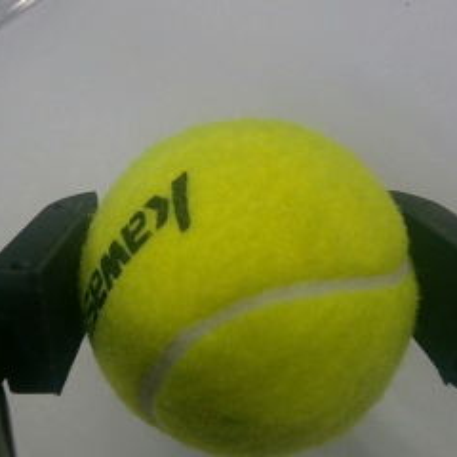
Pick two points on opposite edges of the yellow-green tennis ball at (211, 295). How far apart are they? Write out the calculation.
True size ≈ 5.9 cm
Edges: (88, 317), (409, 260)
Size in pixels = sqrt((409 - 88)^2 + (317 - 260)^2) = 326 px
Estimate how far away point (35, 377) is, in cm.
7.6
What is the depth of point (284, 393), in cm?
6.4
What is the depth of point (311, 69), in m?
0.233
